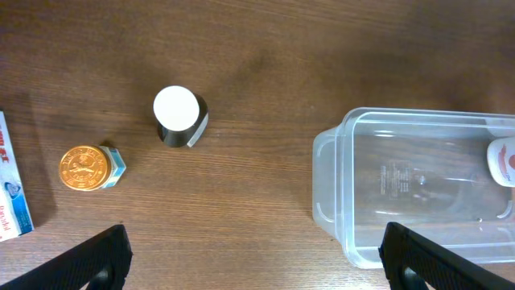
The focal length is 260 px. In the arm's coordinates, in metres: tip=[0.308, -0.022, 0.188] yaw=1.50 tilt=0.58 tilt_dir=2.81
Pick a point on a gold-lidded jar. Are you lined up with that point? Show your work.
Gold-lidded jar: pixel (84, 165)
Where the gripper would land: (226, 193)
Error right in the picture ≈ -0.123 m
Error up in the picture ≈ 0.027 m
Picture right, in the arm's axes = (cos(yaw), sin(yaw)) = (cos(1.50), sin(1.50)) = (0.071, 0.997)
Picture up, in the arm's axes = (-sin(yaw), cos(yaw)) = (-0.997, 0.071)
Move = error right × picture right + error up × picture up = -0.123 × (0.071, 0.997) + 0.027 × (-0.997, 0.071) = (-0.036, -0.121) m
Goal = tip + move = (0.308, -0.022) + (-0.036, -0.121) = (0.272, -0.143) m
Distance to move = √((-0.036)² + (-0.121)²) = 0.126 m
Lined up (within 0.02 m)? 0.126 ≥ 0.02, so no
